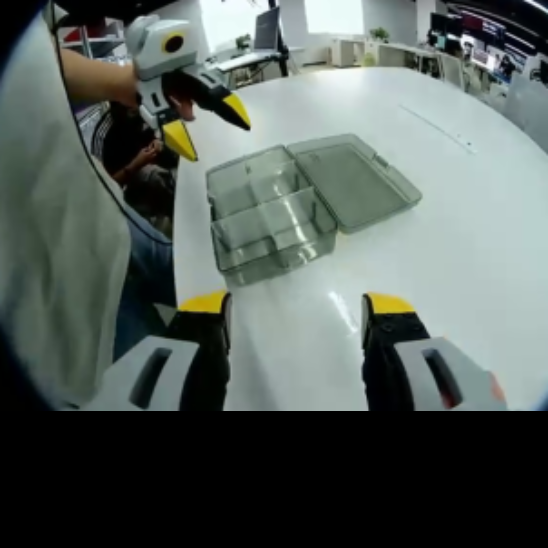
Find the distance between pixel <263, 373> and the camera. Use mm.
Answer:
138 mm
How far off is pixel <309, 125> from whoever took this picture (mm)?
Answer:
406 mm
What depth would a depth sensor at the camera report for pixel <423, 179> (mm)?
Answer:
250 mm
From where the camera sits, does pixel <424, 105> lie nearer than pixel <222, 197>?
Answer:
nope
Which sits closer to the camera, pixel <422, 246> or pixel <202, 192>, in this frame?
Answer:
pixel <422, 246>
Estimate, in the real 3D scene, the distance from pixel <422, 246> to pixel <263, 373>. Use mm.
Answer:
214 mm
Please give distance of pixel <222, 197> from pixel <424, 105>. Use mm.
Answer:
610 mm
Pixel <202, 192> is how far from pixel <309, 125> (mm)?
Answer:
257 mm
